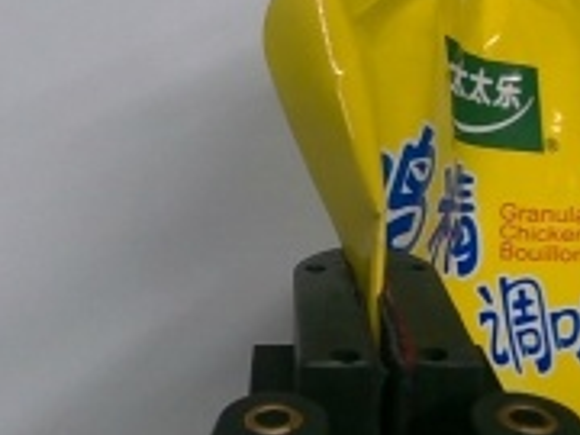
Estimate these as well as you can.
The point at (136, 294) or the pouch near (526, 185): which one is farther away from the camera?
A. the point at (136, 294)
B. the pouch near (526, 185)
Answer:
A. the point at (136, 294)
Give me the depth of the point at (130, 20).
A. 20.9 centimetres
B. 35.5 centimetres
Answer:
A. 20.9 centimetres
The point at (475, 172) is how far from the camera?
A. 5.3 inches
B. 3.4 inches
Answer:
A. 5.3 inches
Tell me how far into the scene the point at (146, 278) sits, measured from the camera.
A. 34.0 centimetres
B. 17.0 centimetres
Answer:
B. 17.0 centimetres
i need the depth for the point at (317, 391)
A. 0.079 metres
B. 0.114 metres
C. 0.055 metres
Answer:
A. 0.079 metres
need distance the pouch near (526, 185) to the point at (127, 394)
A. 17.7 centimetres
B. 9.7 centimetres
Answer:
B. 9.7 centimetres
